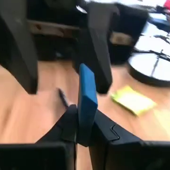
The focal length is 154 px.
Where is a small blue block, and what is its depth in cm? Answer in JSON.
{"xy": [87, 101], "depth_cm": 7.0}
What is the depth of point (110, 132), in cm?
6.6
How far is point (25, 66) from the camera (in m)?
0.08
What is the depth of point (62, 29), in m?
0.11
